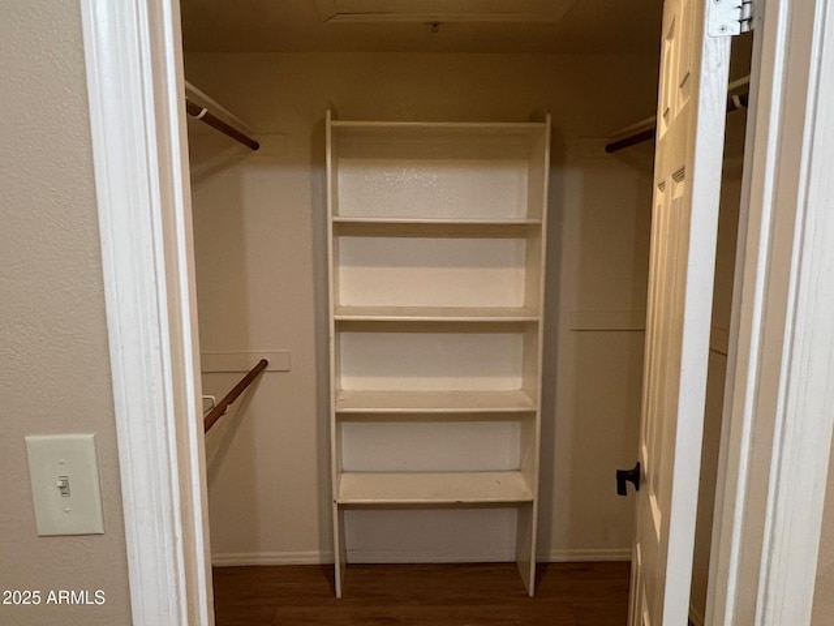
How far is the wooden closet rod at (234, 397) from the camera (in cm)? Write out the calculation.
Endpoints: (265, 358), (203, 426)
True size ≈ 35.9 cm
Size in pixels = √((265 − 203)² + (426 − 358)²) = 92 px
Focal length ≈ 530 px
Depth = focal length × true size ÷ size in pixels = 530 × 35.9 ÷ 92 = 206.8 cm
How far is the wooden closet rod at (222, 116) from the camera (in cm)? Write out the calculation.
Endpoints: (185, 92), (259, 148)
True size ≈ 33.6 cm
Size in pixels = √((259 − 185)² + (148 − 92)²) = 93 px
Depth = focal length × true size ÷ size in pixels = 530 × 33.6 ÷ 93 = 191.5 cm
